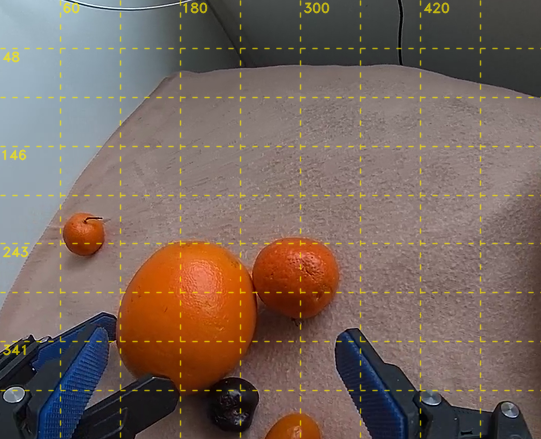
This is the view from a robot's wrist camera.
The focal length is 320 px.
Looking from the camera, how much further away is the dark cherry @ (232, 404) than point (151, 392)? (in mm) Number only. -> 26
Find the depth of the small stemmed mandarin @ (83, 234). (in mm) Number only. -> 227
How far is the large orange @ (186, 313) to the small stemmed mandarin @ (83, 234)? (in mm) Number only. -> 163
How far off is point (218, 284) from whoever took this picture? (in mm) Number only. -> 128
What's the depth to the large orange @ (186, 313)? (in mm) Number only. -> 118
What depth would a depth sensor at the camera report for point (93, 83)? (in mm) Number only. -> 289
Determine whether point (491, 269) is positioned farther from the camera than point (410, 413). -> yes
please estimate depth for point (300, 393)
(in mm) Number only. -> 132
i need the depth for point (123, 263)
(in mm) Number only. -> 218
